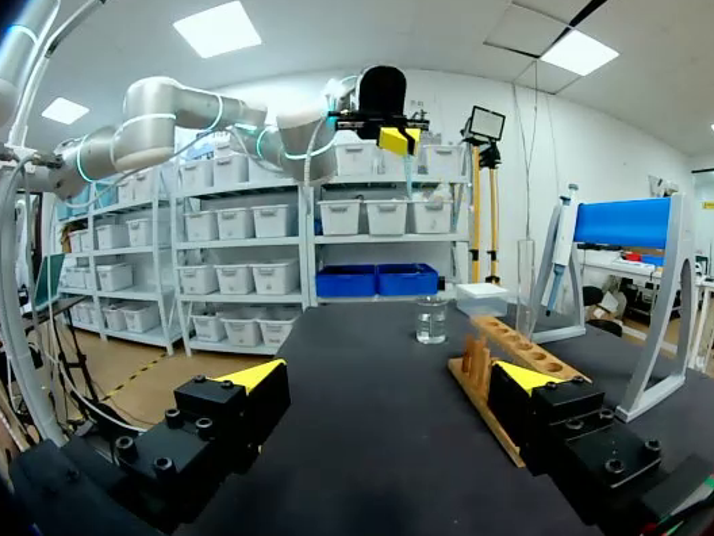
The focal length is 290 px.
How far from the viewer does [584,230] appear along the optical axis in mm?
348

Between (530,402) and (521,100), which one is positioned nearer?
(530,402)

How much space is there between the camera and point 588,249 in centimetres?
177.6

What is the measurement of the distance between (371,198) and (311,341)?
6.202ft

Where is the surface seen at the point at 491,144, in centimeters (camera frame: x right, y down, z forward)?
(100.3, -95.2, 185.3)

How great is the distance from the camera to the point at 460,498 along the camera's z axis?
170 millimetres

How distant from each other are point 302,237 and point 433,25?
196.3cm

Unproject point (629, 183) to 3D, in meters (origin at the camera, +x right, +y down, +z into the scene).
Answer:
(3.471, -1.111, 2.284)

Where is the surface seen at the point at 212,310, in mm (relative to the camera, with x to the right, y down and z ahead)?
(-1360, 395, 2419)

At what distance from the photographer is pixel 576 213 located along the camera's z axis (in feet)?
1.20

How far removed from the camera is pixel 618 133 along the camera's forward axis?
2.21 m

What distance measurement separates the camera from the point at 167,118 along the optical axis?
0.41 metres

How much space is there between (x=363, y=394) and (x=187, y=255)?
281.1 cm

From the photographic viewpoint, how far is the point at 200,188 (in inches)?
77.59

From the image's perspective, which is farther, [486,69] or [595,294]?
[486,69]

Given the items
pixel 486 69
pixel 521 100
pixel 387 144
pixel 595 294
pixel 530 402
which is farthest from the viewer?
pixel 521 100

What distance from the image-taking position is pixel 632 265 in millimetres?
1246

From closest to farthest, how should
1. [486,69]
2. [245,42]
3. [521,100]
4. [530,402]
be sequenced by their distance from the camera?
[530,402], [245,42], [486,69], [521,100]

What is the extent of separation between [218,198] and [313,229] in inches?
44.44

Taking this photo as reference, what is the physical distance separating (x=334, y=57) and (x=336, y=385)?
2716mm

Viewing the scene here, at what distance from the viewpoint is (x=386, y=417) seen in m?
0.31

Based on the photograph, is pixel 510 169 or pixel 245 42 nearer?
pixel 245 42

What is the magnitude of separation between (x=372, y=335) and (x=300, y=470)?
401mm
